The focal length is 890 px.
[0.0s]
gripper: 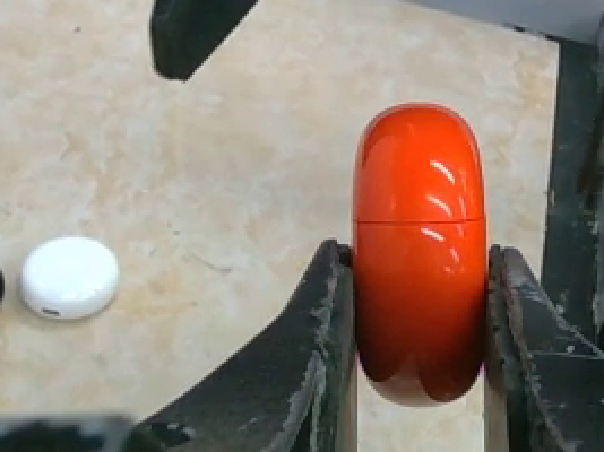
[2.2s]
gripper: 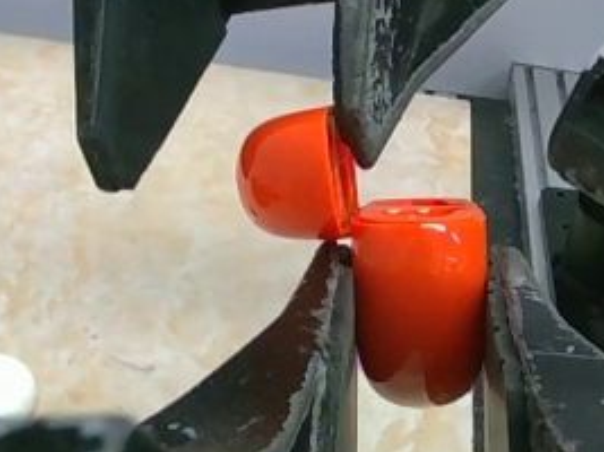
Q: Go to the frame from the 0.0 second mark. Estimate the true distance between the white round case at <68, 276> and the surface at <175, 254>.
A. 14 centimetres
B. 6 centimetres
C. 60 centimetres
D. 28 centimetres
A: B
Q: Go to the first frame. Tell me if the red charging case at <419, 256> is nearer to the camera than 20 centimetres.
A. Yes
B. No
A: A
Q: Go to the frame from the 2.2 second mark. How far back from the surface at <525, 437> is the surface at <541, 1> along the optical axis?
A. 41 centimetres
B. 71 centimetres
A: B
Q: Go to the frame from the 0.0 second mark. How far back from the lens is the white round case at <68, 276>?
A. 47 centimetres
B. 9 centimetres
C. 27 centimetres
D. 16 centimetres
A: A
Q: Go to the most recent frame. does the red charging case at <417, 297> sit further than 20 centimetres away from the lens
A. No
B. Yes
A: A
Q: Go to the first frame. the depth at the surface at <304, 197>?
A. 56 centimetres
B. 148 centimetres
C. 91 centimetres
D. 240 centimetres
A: A
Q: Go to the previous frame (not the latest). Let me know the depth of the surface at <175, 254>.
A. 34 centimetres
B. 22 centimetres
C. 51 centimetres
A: C
